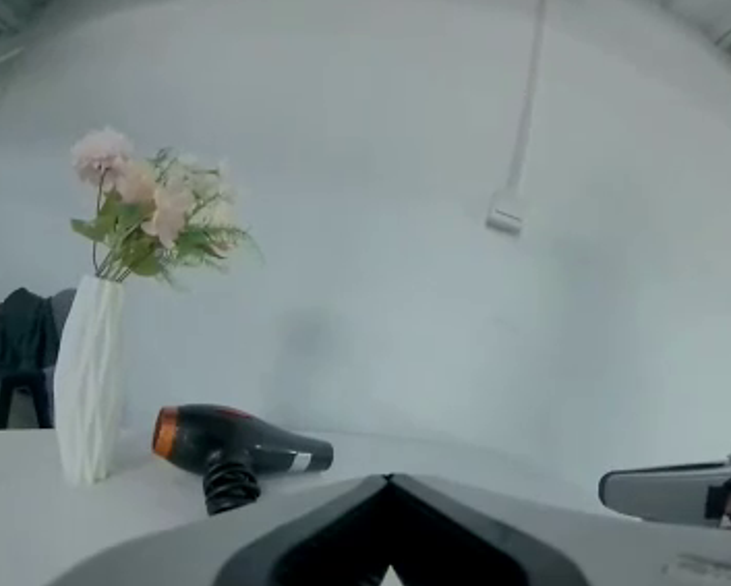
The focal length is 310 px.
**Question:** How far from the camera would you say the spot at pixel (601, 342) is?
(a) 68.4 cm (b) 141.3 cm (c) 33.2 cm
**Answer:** a

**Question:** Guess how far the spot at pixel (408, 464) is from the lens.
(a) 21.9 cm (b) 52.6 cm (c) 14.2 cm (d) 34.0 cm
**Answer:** b

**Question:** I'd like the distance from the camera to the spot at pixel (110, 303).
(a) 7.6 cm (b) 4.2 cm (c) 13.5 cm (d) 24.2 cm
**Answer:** d

